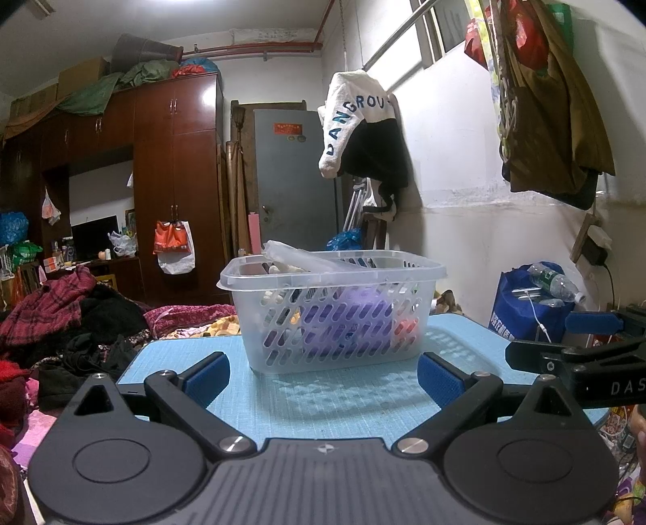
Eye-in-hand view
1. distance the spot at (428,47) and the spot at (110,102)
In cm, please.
Close to 259.6 centimetres.
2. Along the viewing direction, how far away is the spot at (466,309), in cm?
About 112.0 centimetres.
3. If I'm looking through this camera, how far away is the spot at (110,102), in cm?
182.1 centimetres.
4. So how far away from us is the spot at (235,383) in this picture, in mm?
Roughly 342 millimetres from the viewpoint.
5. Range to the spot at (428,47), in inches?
About 40.5 inches.
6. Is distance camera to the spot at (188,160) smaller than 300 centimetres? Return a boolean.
true
